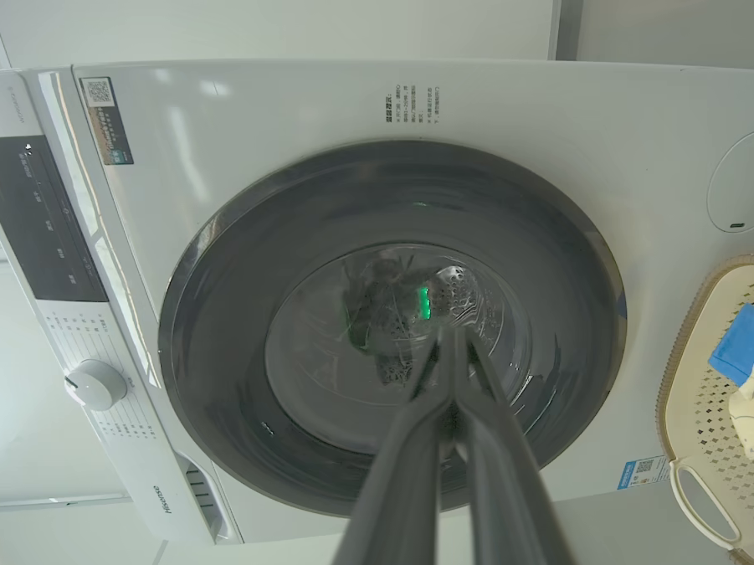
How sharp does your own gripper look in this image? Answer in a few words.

Blurry and out of focus

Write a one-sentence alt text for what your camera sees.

A gripper reaches toward the round, dark door of a white front-loading washing machine, with a cream perforated basket at the right edge.

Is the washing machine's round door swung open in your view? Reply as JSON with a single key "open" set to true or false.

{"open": false}

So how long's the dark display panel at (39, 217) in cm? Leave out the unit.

13.5

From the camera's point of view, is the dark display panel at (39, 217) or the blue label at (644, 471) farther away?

blue label

